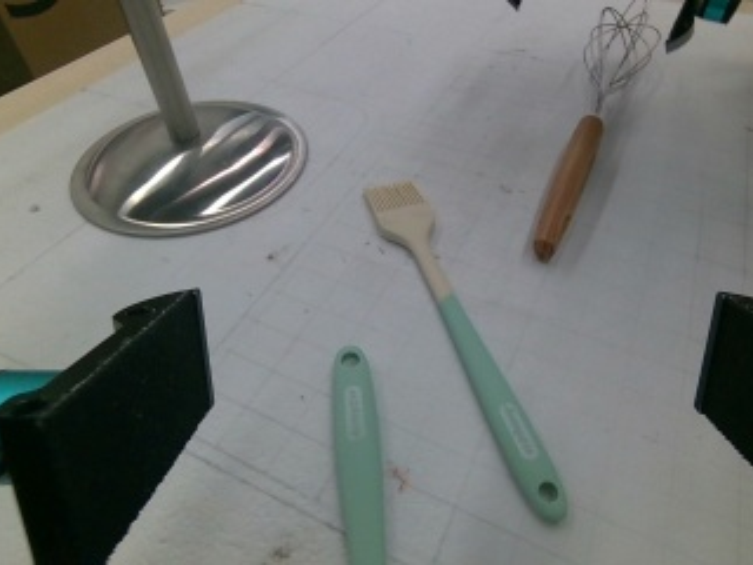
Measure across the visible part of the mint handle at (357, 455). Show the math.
True size ~ 1.8 cm
Endpoints: (335, 457), (382, 454)
Apparent size = sqrt((382 - 335)**2 + (457 - 454)**2) = 47 px
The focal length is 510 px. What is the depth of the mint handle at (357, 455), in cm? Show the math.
Distance from the camera = focal length * true size / apparent size = 510 * 1.8 / 47 = 19.5 cm
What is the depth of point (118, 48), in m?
0.465
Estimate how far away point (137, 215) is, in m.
0.287
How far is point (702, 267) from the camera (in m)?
0.270
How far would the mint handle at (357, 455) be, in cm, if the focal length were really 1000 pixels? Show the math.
Distance from the camera = focal length * true size / apparent size = 1000 * 1.8 / 47 = 38.3 cm
